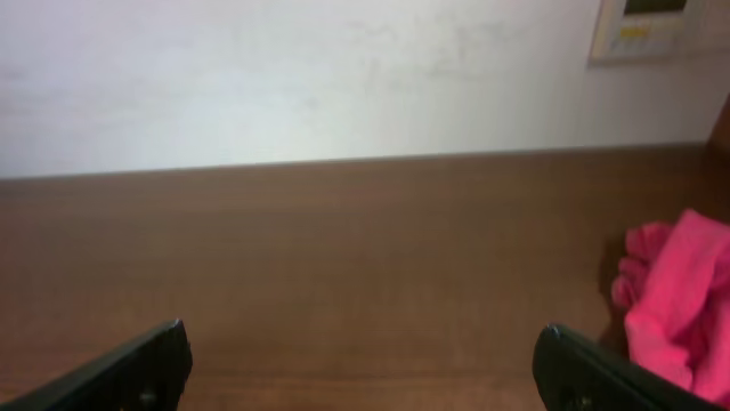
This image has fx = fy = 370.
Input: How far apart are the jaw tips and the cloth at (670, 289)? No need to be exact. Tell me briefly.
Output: Around 31 cm to the cloth.
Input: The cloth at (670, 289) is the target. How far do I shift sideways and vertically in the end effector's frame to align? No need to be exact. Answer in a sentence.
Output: The gripper should go 24 cm to the right and 11 cm down.
